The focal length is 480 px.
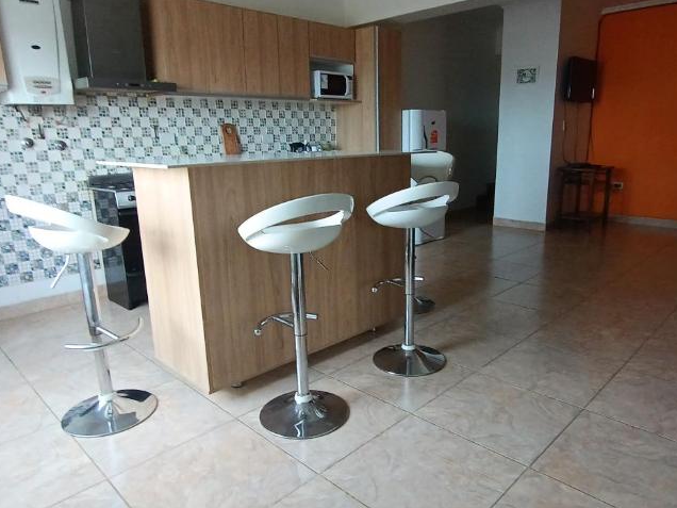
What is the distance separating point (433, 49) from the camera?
263 inches

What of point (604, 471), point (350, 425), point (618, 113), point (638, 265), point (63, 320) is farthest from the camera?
point (618, 113)

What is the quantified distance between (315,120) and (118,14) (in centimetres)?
224

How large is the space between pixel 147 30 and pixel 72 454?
3237 mm

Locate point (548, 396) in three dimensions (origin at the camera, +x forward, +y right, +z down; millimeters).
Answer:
(2276, 1031, 696)

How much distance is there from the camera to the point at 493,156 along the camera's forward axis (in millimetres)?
8179

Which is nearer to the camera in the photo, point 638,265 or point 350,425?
point 350,425

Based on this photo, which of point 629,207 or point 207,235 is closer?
point 207,235

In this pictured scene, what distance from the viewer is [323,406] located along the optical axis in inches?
88.5

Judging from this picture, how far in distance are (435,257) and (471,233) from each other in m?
1.32

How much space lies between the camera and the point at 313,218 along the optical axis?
2.45 meters

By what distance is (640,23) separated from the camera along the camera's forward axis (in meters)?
6.08

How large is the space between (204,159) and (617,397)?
2262 mm

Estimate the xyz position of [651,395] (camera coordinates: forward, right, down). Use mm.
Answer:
(2248, 1537, 692)

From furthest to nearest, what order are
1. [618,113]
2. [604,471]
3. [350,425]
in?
1. [618,113]
2. [350,425]
3. [604,471]

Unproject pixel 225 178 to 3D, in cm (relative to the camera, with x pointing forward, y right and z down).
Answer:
(212, -49, -33)

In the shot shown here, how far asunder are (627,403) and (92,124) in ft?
13.3

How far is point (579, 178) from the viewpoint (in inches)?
249

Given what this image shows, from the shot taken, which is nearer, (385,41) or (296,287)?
(296,287)

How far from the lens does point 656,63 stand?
602 centimetres

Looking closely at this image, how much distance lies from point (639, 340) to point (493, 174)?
584 centimetres

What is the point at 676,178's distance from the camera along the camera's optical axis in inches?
239

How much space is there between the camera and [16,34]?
10.6ft
